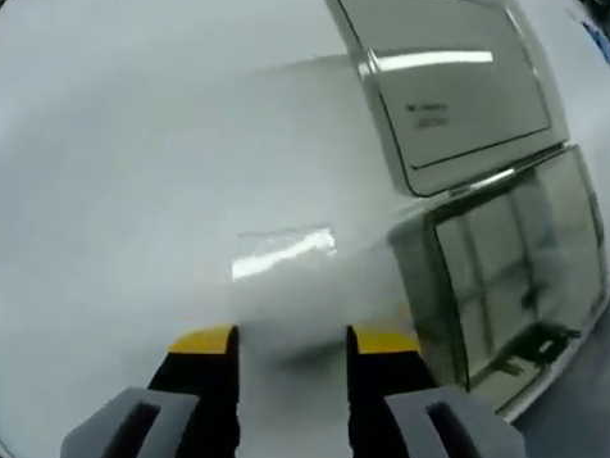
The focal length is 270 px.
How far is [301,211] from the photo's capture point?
139 mm

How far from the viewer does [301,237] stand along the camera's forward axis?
0.449 feet

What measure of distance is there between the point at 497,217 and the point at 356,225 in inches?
3.99

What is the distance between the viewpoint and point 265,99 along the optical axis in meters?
0.145

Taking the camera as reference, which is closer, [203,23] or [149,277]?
[149,277]

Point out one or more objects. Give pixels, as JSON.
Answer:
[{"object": "box", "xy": [429, 296]}]

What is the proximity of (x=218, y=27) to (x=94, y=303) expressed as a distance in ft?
0.671

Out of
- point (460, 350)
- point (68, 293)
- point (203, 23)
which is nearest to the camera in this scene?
point (460, 350)

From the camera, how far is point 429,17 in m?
0.099

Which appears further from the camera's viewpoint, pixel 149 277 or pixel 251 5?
pixel 251 5

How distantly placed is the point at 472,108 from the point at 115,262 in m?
0.210

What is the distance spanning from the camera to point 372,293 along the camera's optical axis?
0.137 metres

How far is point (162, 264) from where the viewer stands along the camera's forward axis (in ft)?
0.423

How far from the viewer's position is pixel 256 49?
150mm

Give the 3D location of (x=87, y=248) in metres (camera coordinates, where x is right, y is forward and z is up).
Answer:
(-0.129, 0.125, -0.014)

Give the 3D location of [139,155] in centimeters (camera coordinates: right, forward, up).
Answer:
(-9.7, 13.5, 4.2)

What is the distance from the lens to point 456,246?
14.2 centimetres

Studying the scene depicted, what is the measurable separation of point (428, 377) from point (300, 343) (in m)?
0.074
